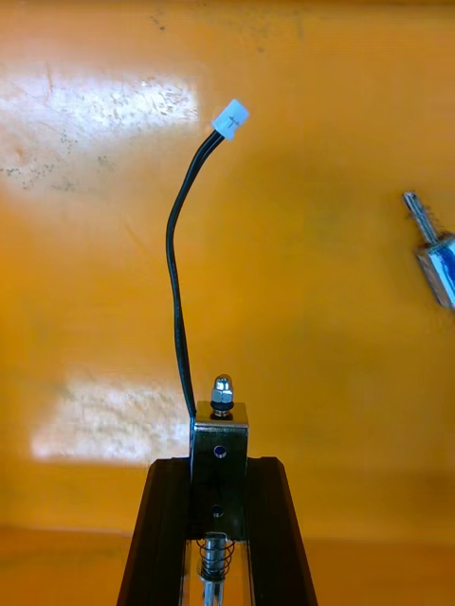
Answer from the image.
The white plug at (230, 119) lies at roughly 148 millimeters from the camera.
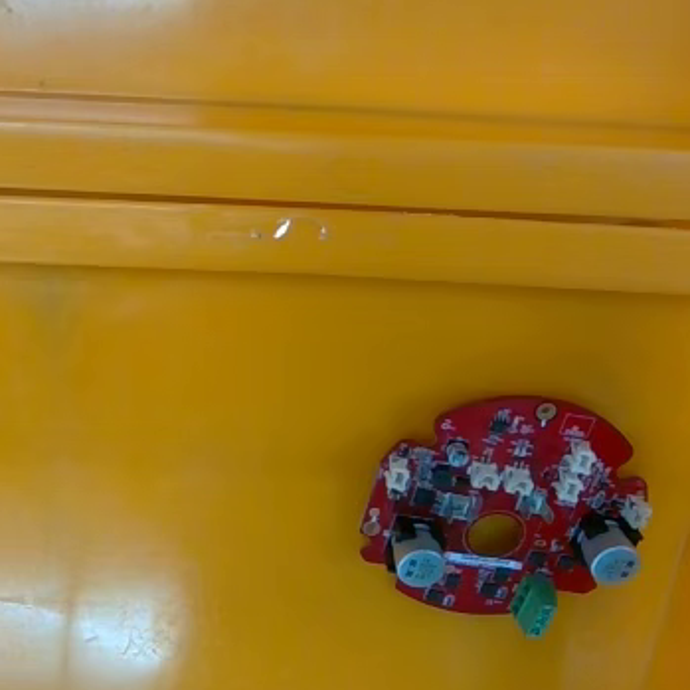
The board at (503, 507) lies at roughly 260 millimeters from the camera.
